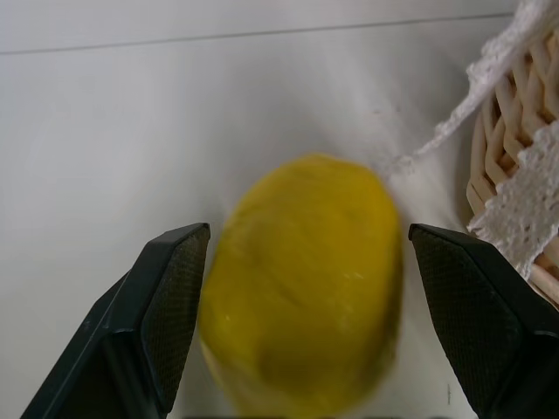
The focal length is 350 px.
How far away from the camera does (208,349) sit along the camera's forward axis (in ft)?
0.26

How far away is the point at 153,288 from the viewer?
65 mm

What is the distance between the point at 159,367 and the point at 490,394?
63 mm

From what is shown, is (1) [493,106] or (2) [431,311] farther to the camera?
(1) [493,106]

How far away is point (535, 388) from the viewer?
58 mm

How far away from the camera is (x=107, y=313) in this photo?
0.200 feet

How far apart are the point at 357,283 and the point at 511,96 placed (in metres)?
0.08

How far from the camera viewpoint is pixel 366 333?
0.239 ft

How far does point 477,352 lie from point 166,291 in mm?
63

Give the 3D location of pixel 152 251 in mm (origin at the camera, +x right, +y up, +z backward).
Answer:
(-27, -9, -74)

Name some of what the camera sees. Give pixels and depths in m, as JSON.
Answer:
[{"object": "small yellow toy lemon", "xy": [307, 279], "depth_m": 0.072}]

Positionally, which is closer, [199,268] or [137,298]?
[137,298]

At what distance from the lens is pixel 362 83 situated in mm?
169

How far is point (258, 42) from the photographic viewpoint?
18.0 cm

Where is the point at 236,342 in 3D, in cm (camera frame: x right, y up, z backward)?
(-0.9, -2.8, -7.3)

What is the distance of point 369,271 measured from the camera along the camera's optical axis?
78mm

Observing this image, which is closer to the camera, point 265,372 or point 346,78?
point 265,372

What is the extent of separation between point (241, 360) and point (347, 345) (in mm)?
22
